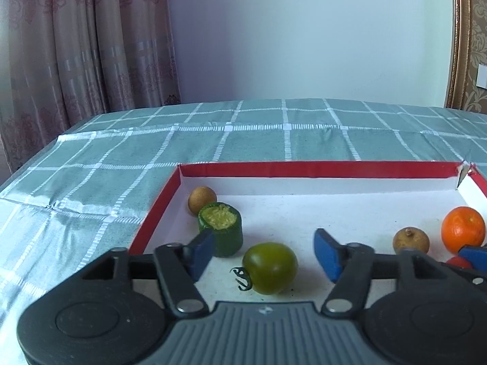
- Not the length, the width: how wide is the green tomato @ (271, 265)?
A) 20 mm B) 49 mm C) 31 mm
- C
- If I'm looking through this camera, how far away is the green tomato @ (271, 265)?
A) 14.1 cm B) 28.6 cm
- A
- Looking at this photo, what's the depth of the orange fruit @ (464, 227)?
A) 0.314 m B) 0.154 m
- B
